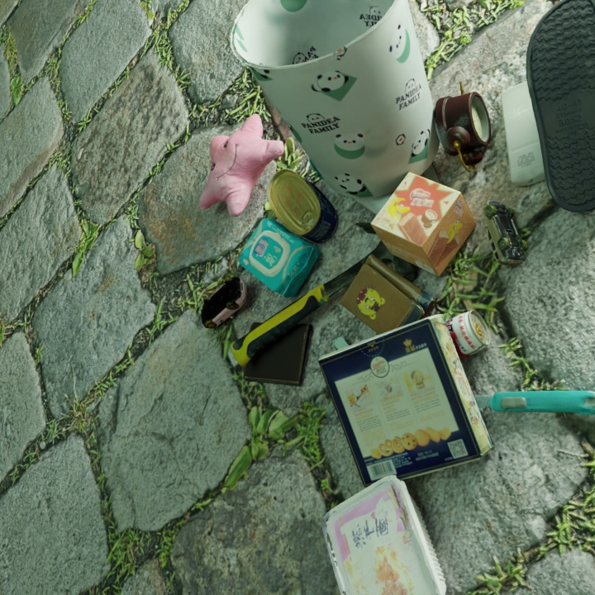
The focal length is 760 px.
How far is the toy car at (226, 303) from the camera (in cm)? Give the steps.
Edge pixels: (202, 323), (245, 284)
Actual size: about 9.7 cm
Size in pixels = sqrt((245 - 202)^2 + (323 - 284)^2) = 58 px
Depth = focal length * actual size / size in pixels = 760 * 9.7 / 58 = 127.1 cm
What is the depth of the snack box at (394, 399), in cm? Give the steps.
Edge pixels: (380, 334), (431, 472)
Actual size: about 18.6 cm
Size in pixels = sqrt((431 - 380)^2 + (472 - 334)^2) = 147 px
Depth = focal length * actual size / size in pixels = 760 * 18.6 / 147 = 96.2 cm
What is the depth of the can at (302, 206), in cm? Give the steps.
Edge pixels: (271, 181), (332, 235)
Actual size: about 13.2 cm
Size in pixels = sqrt((332 - 271)^2 + (235 - 181)^2) = 81 px
Depth = focal length * actual size / size in pixels = 760 * 13.2 / 81 = 123.9 cm
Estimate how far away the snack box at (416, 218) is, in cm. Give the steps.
Edge pixels: (450, 187), (399, 257)
Actual size: about 11.7 cm
Size in pixels = sqrt((450 - 399)^2 + (257 - 187)^2) = 87 px
Depth = focal length * actual size / size in pixels = 760 * 11.7 / 87 = 102.2 cm
